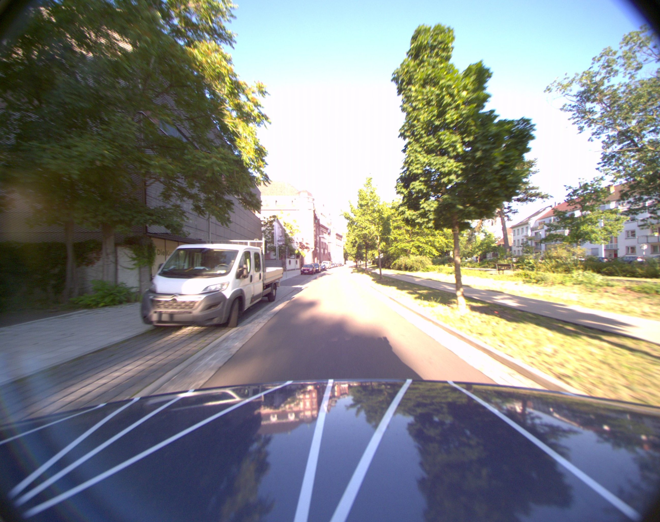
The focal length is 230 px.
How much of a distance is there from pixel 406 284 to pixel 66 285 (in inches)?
636

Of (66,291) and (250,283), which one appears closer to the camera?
(250,283)

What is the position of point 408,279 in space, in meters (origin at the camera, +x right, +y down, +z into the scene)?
(6.26, 1.32, 18.80)

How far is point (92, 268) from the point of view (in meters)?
8.62

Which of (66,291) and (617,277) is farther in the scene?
(617,277)

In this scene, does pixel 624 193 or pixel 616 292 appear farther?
pixel 624 193

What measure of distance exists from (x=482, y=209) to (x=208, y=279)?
7.89 meters

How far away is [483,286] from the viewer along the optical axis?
1272 centimetres

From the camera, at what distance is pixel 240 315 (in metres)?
6.16

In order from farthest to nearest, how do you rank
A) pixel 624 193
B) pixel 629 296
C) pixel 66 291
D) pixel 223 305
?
pixel 624 193, pixel 66 291, pixel 629 296, pixel 223 305

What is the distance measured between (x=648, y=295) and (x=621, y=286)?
13.3 feet

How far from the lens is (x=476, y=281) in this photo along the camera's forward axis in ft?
47.4

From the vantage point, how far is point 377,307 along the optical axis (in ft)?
28.5

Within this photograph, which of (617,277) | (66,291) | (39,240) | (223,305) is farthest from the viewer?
(617,277)

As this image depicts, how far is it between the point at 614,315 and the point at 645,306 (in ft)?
4.85

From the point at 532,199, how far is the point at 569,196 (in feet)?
15.2

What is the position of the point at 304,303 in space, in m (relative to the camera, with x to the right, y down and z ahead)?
(-1.13, 1.66, 9.65)

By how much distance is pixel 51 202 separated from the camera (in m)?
7.89

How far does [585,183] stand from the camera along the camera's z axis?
123ft

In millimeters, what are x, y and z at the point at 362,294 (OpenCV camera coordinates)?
(1666, 1638, 12455)

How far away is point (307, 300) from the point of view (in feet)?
34.3

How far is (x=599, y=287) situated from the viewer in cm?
892

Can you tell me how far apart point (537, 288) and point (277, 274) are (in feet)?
38.5
